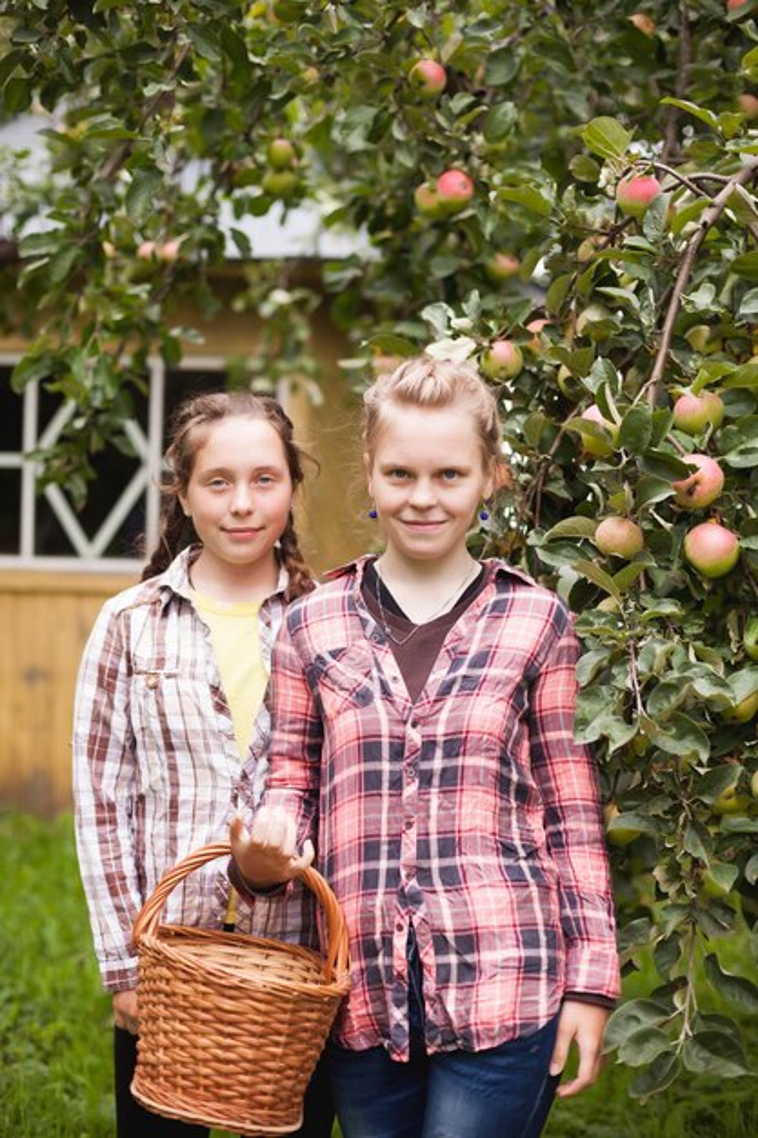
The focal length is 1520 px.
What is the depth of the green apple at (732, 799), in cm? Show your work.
Endpoints: (714, 802), (752, 802)
Physical size ≈ 4.6 cm
Size in pixels = 752 - 714 = 38 px
Distance = focal length × physical size / size in pixels = 1520 × 4.6 / 38 = 184.0 cm
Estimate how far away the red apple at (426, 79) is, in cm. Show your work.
Endpoints: (428, 58), (428, 96)
Physical size ≈ 6.4 cm
Size in pixels = 96 - 58 = 38 px
Distance = focal length × physical size / size in pixels = 1520 × 6.4 / 38 = 256.0 cm
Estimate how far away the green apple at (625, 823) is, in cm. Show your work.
Endpoints: (617, 805), (617, 847)
Physical size ≈ 5.1 cm
Size in pixels = 847 - 805 = 42 px
Distance = focal length × physical size / size in pixels = 1520 × 5.1 / 42 = 184.6 cm
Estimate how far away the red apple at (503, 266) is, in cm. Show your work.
Endpoints: (486, 266), (520, 266)
Physical size ≈ 6.5 cm
Size in pixels = 520 - 486 = 34 px
Distance = focal length × physical size / size in pixels = 1520 × 6.5 / 34 = 290.6 cm
